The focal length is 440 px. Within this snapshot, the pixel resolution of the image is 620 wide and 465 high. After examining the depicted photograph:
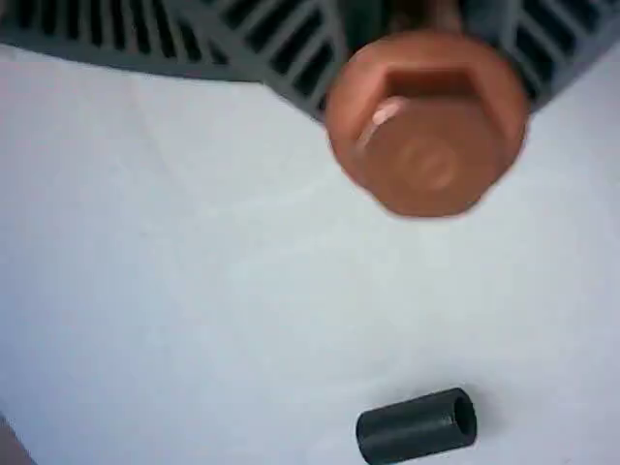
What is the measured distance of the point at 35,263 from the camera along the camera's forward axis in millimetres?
214

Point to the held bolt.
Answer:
[427,126]
